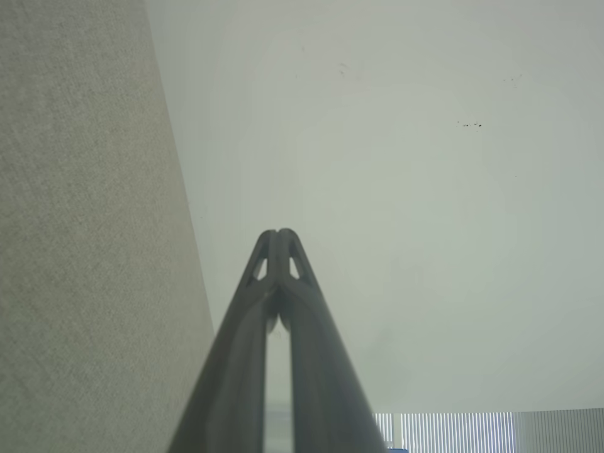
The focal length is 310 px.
The distance from the camera to the surface at (582, 60) is 514mm.
The vector from the surface at (56, 118) to the surface at (305, 168) has a length of 488mm.
The distance between the lens and the surface at (599, 110) is 558mm.
Of the two, the surface at (305, 168) and the surface at (533, 413), the farther is the surface at (533, 413).
